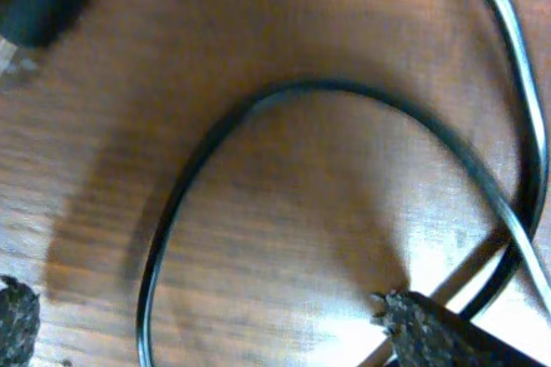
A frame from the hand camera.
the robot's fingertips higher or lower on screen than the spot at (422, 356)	Higher
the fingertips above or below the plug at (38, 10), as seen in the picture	Below
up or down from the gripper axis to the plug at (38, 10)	Up
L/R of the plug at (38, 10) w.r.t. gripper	Left
